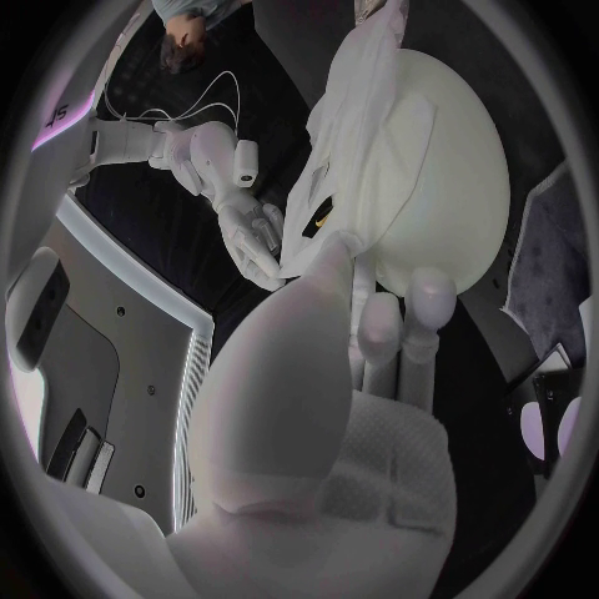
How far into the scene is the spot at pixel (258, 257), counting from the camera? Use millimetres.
236
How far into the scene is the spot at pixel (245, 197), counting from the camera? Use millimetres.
273
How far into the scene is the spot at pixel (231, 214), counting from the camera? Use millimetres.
251
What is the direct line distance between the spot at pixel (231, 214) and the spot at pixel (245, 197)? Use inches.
1.6
